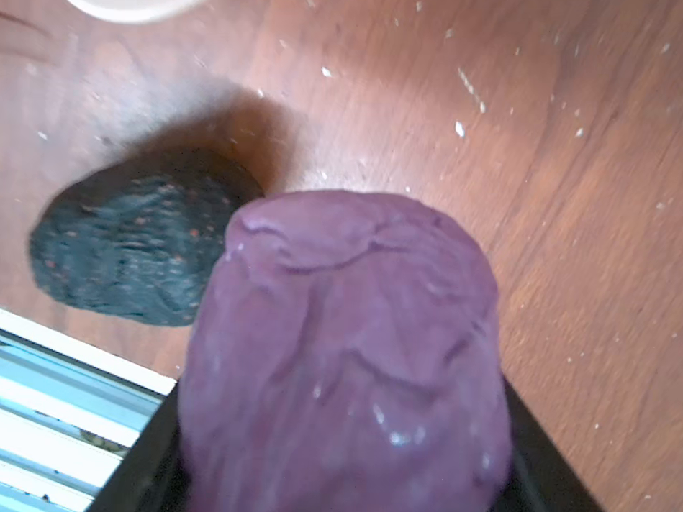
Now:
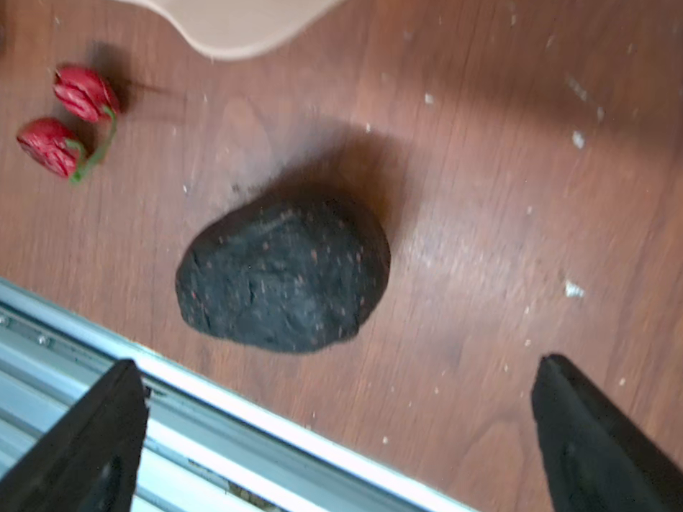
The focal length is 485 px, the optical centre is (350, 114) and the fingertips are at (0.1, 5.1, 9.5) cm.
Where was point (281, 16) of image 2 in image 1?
out of view
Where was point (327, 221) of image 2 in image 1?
[211, 197]
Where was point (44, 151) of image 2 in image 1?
out of view
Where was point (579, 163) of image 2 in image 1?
[457, 151]
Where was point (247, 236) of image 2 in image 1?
[118, 207]
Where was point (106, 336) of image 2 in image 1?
out of view
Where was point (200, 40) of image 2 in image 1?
out of view
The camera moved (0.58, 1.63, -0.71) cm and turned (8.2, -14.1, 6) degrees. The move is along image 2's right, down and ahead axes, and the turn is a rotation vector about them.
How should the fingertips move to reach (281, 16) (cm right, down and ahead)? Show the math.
Match in image 1: out of view, so can't triangulate
Estimated depth ≈ 14.3 cm
Right of the camera ≈ -2.0 cm
Down from the camera ≈ -2.7 cm
From the fingertips = (right, down, depth) - fingertips = (-2.0, -2.7, 14.3) - (0.1, 5.1, 9.5) = (-2.1, -7.8, 4.8) cm
Would the fingertips close on that exact spot? no
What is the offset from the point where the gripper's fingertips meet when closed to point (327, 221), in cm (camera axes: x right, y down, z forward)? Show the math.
Match in image 1: (211, 197)
Lens distortion: small
Without the rotation = (211, 197) rotated by (-8.2, 14.1, -6) degrees = (344, 274)
Shift in y = 274 - 221 = 53 px
Pixels from centre = 274 - 114 = 160 px
Depth = (focal length · move down - pixels from centre · move ahead) / shift = (485 · 1.63 - 160 · (-0.71)) / 53 = (790.55 - (-113.6)) / 53 = 904.15 / 53 = 17.1 cm
Right of the camera ≈ -0.8 cm
Down from the camera ≈ 3.5 cm
From the fingertips = (right, down, depth) - fingertips = (-0.8, 3.5, 17.1) - (0.1, 5.1, 9.5) = (-0.9, -1.6, 7.6) cm
Would the fingertips close on that exact spot? no
